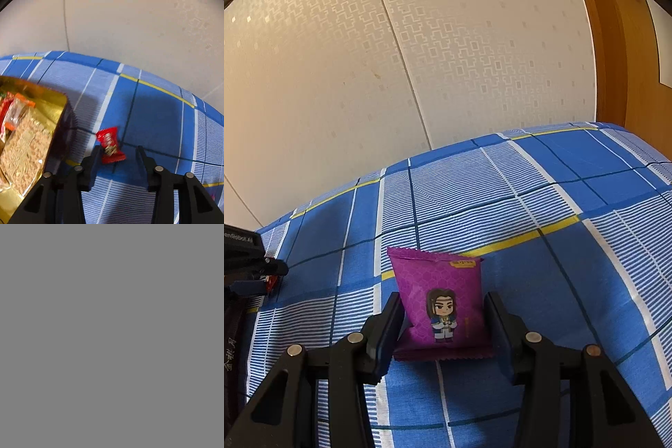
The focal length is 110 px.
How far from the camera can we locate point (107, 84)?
17.3cm

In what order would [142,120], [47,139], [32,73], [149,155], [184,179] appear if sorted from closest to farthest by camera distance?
1. [184,179]
2. [47,139]
3. [149,155]
4. [142,120]
5. [32,73]

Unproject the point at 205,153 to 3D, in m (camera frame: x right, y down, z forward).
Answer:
(0.183, 0.077, 0.135)

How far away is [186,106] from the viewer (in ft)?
0.561

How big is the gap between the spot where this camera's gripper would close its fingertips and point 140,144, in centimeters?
3.3

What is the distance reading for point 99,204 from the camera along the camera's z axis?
98mm

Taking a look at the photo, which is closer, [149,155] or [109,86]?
[149,155]

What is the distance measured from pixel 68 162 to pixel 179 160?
0.165 metres

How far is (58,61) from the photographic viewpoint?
0.188 metres

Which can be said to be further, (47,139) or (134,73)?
(134,73)

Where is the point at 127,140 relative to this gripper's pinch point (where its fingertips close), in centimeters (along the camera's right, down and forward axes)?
(1.4, -0.6, 1.0)

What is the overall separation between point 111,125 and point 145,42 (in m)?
0.158

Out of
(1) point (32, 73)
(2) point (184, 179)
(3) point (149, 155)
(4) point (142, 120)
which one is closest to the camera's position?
(2) point (184, 179)

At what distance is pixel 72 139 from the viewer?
0.129m

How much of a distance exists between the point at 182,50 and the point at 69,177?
237mm

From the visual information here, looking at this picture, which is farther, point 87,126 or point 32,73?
point 32,73

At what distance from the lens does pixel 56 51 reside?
0.711 ft

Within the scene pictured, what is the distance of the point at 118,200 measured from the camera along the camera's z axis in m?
0.102

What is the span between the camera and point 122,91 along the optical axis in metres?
0.169

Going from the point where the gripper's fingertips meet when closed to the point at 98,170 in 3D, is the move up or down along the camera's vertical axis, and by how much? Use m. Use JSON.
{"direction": "down", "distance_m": 0.029}

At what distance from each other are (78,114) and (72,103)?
0.023 metres

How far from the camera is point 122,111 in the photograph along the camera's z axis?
0.508 ft

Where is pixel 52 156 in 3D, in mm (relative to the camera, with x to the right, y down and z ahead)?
(-60, 44, 87)

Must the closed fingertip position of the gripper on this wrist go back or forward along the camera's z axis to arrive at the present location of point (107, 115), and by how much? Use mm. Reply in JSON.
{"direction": "forward", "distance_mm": 23}

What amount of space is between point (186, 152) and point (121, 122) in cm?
12.2

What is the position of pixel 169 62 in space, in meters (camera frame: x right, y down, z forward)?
(0.113, -0.102, 0.170)

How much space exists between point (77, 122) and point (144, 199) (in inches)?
5.66
